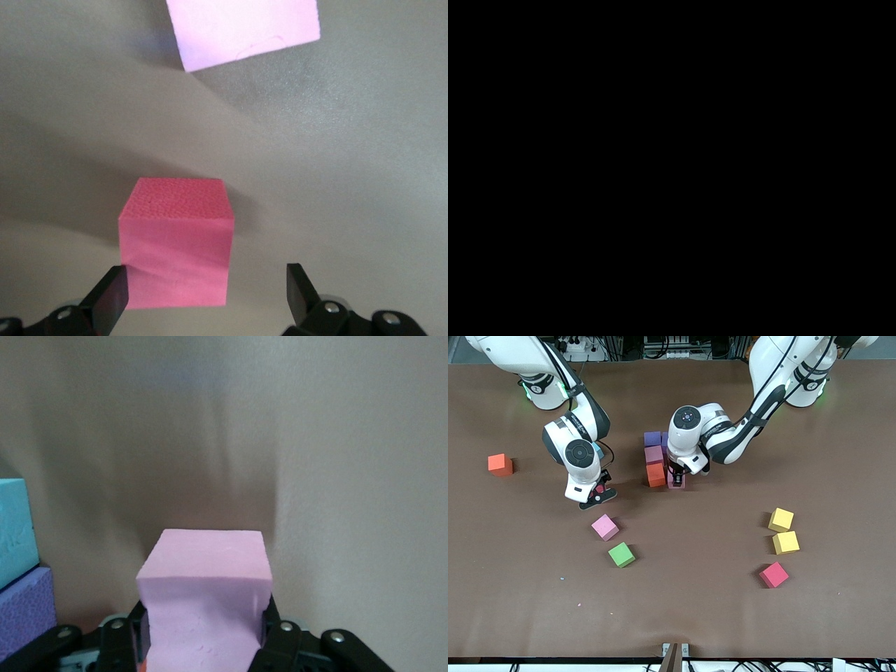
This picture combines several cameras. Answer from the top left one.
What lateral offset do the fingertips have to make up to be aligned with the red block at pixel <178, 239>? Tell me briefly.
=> Approximately 14 mm to the left.
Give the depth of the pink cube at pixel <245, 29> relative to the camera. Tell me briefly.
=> Close to 115 mm.
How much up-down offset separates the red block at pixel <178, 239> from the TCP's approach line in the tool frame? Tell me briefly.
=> Roughly 25 mm up.
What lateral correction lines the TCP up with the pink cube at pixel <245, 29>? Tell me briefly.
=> Roughly 19 mm to the right for the pink cube at pixel <245, 29>.
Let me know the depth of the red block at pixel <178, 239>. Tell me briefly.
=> That's 142 mm.
